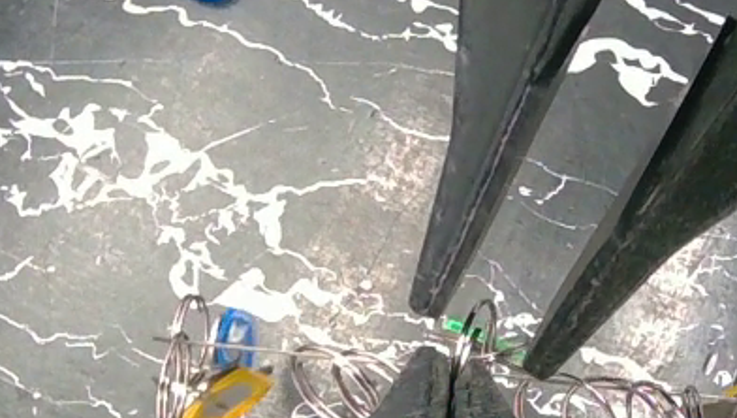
depth to the spot at [354, 243] (centimetres) = 32
closer: the spot at [98, 217] or the spot at [732, 130] = spot at [732, 130]
closer: the spot at [431, 413] or the spot at [305, 127] = spot at [431, 413]
depth to the spot at [643, 294] (centimetres) = 31
the spot at [399, 34] z distance from camera (centimetres) = 35
